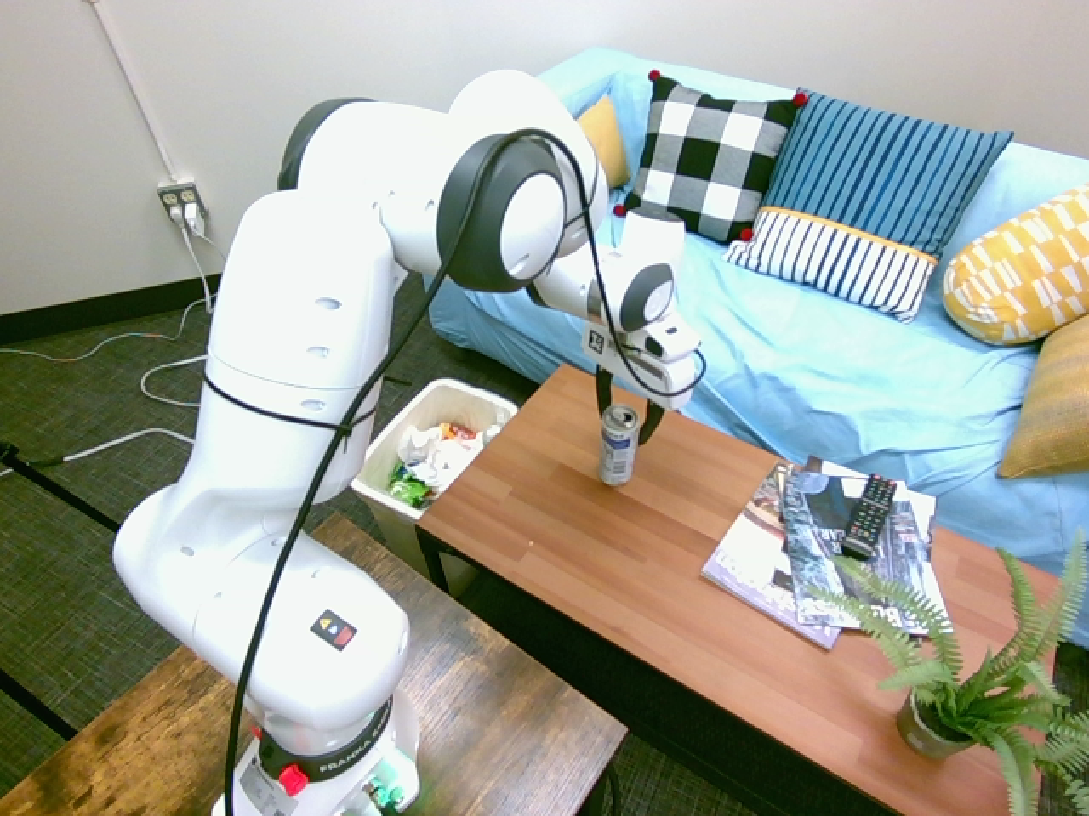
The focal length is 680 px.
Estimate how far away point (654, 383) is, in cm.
94.5
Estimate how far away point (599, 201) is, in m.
0.597
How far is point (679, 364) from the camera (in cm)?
90.5
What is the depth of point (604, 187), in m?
0.600
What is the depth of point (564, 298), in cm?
83.8
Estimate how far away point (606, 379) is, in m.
1.042
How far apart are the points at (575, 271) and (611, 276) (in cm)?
4.7
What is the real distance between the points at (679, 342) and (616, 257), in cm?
15.8
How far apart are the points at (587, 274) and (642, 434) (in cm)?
30.0
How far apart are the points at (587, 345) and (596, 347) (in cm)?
2.0
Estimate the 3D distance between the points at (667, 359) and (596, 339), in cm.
15.8
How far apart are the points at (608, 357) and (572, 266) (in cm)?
22.1
